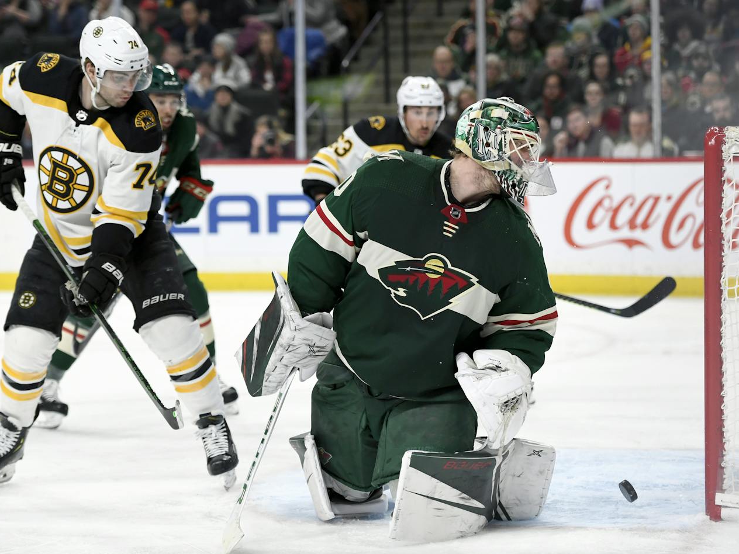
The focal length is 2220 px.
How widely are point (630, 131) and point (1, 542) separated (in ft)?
31.9

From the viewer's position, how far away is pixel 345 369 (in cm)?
549

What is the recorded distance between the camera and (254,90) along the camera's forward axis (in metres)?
15.5

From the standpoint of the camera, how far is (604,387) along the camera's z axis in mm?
9077

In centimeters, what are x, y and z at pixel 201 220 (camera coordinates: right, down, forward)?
(-110, -37, 1447)

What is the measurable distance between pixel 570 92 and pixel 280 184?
2.08m

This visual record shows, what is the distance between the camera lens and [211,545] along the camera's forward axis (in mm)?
5089

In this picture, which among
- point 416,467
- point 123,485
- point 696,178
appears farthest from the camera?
point 696,178

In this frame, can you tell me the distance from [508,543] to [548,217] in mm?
9166

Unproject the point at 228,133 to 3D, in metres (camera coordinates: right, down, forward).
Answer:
(-0.96, -0.98, 15.16)

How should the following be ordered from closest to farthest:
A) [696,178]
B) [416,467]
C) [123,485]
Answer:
[416,467] < [123,485] < [696,178]

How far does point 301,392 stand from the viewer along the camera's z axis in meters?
8.90

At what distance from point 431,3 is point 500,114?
1157 cm

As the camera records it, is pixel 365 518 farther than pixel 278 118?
No

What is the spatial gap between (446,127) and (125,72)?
9.00 m

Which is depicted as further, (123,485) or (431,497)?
(123,485)

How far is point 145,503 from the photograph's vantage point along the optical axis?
5.81 meters

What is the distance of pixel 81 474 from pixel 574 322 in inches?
248

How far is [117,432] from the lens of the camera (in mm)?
7578

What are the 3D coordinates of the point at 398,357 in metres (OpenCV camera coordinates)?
(0.07, 0.19, 5.21)

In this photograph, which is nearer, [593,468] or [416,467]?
[416,467]

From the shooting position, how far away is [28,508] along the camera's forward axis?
575cm

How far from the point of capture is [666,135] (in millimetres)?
14276
